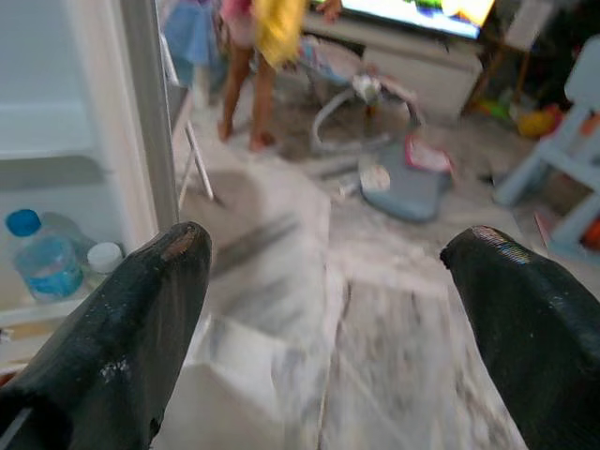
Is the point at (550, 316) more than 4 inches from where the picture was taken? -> No.
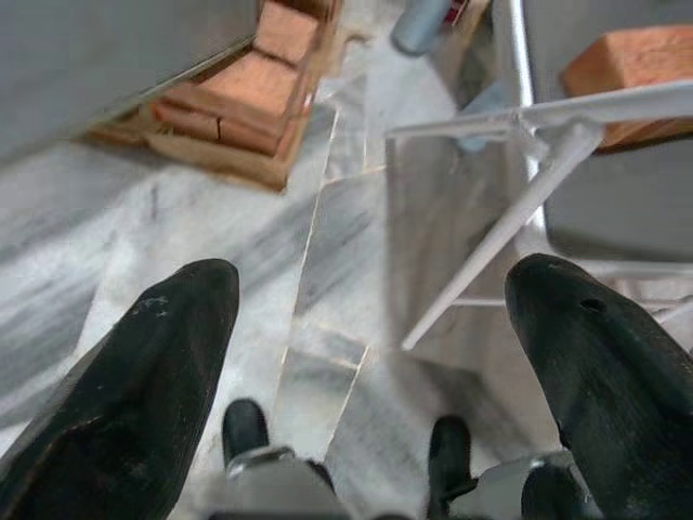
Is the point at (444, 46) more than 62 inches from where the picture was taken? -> No.
